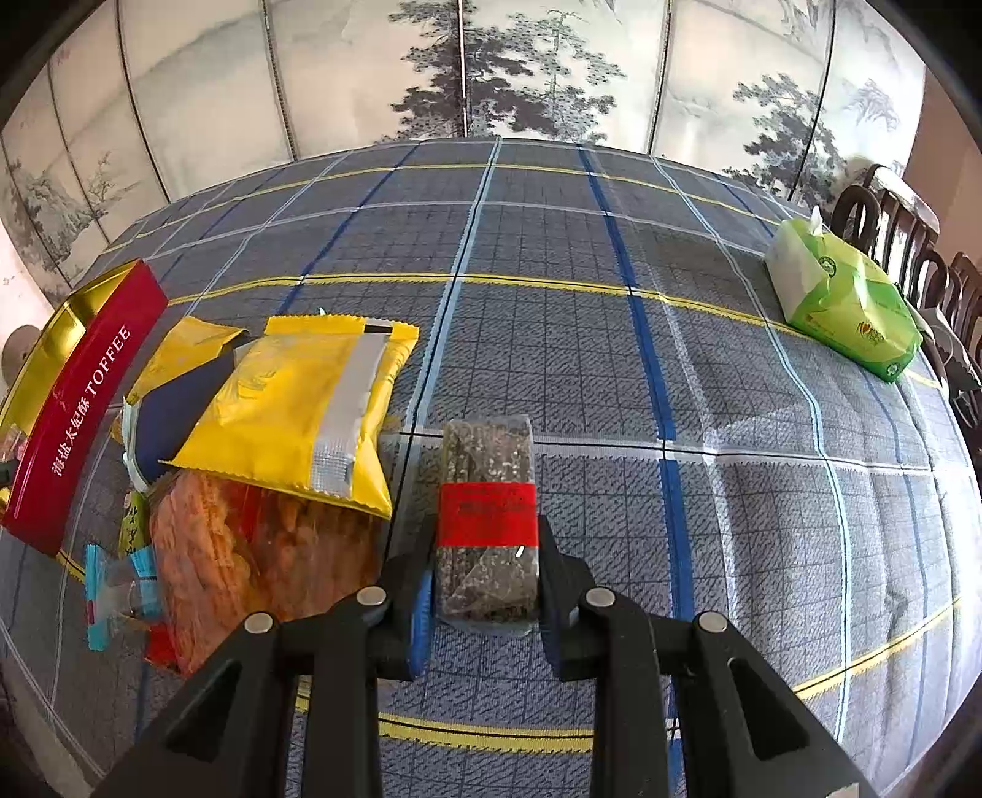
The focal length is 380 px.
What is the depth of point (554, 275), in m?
0.209
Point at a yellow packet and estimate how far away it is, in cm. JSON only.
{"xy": [294, 422], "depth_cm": 10.3}
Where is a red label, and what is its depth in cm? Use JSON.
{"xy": [479, 514], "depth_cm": 9.8}
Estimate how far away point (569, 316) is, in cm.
18.9
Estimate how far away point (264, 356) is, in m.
0.124
